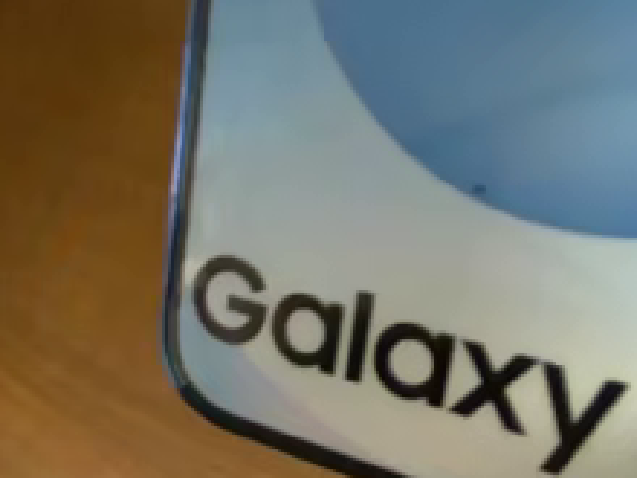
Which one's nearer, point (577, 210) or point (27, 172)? Point (577, 210), I think.
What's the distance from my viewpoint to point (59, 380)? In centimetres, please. About 54.6 centimetres from the camera.
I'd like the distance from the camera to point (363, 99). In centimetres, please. Around 8.2 centimetres.
